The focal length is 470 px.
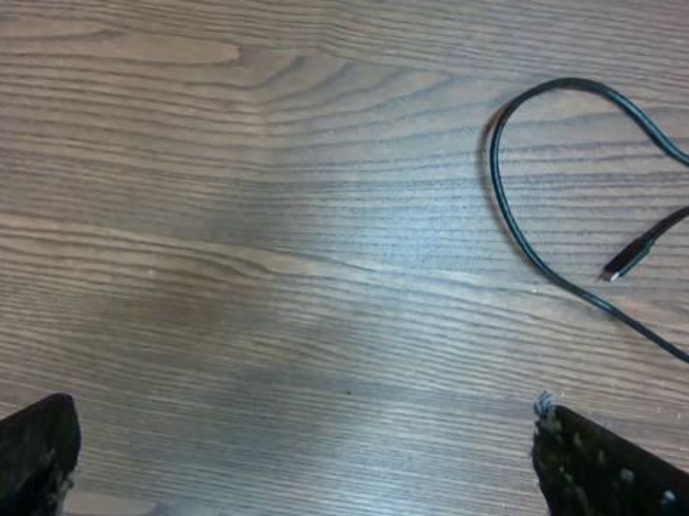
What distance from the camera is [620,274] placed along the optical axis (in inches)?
11.42

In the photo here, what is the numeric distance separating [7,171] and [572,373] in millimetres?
367

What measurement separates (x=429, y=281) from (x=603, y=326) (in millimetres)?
109

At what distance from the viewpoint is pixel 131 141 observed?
0.28 metres

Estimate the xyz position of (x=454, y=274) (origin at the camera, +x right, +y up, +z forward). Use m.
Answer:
(0.066, -0.010, 0.287)

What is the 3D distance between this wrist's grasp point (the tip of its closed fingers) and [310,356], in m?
0.19

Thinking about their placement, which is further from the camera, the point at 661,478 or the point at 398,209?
the point at 398,209

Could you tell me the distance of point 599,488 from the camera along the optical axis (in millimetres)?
80

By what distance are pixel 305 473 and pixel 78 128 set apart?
0.25m

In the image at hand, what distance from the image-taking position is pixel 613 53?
294 millimetres

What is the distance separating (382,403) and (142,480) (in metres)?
0.15

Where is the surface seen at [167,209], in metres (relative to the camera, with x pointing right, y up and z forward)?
(-0.108, 0.029, 0.278)

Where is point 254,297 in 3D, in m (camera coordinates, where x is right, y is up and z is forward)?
(-0.055, -0.024, 0.280)

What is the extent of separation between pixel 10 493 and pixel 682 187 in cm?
35.2

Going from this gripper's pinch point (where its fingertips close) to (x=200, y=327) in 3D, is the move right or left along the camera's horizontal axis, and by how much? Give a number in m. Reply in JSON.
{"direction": "left", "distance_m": 0.081}

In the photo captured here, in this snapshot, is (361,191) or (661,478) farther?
(361,191)

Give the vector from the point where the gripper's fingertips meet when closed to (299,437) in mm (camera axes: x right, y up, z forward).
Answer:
(-20, -75, 185)

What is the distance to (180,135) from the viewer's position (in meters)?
0.28

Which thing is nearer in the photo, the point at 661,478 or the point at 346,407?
the point at 661,478

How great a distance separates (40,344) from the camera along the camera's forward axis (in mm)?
273

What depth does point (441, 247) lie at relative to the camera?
287 millimetres

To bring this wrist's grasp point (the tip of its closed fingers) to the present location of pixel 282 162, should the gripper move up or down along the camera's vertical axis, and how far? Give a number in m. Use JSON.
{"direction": "up", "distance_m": 0.092}

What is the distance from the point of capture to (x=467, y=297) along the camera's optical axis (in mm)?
287

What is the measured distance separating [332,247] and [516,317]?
0.12 meters

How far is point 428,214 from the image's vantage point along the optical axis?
0.29m
